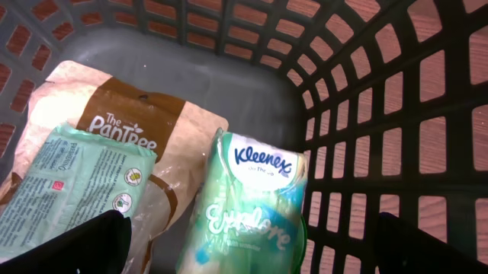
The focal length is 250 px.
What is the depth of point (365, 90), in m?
0.17
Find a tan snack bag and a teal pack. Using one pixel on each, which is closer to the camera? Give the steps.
Tan snack bag: at (81, 98), depth: about 19.6 cm
Teal pack: at (241, 240), depth: about 11.4 cm
Compare the depths: 11.4 < 19.6
Closer to the camera: teal pack
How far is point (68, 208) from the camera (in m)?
0.16
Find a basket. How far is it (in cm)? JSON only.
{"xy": [321, 72], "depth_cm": 20.7}
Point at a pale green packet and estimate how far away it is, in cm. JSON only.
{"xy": [88, 173], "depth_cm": 17.0}
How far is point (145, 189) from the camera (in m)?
0.20
